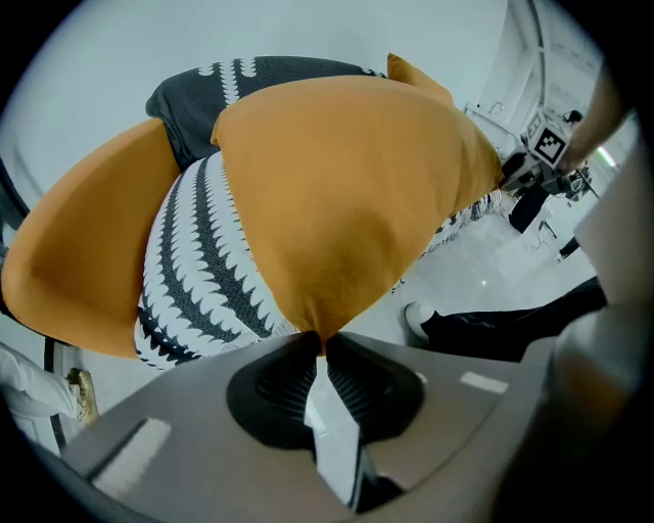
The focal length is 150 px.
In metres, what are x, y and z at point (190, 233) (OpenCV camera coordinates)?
(-0.195, -0.040, 0.177)

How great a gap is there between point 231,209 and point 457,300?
83.2cm

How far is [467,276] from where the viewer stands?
0.60 metres

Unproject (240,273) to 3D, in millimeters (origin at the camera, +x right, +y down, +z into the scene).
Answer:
(-101, 14, 167)

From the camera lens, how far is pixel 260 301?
0.559 ft

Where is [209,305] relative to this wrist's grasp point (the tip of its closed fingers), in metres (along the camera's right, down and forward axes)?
(-0.143, -0.002, 0.040)

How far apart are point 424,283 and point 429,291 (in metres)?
0.04

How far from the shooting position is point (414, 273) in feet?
1.92

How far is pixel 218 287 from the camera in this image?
156mm

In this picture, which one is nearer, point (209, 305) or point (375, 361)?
point (375, 361)

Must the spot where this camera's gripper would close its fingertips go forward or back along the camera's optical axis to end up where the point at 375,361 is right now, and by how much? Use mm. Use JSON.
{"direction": "back", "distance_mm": 42}

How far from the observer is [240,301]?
16.3cm

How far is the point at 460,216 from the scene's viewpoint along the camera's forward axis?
30.2cm

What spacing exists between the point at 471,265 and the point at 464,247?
0.341 ft

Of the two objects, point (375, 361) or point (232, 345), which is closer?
point (375, 361)

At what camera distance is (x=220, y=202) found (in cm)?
20.7

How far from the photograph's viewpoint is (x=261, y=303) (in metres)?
0.17

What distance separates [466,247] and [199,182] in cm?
112.7

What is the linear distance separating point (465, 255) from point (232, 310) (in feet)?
3.21

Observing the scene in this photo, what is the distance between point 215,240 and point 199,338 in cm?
12.7

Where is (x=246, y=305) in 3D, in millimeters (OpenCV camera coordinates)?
(-94, 52, 165)

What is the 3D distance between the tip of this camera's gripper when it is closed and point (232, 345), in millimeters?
158

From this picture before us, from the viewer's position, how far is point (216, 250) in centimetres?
17.0
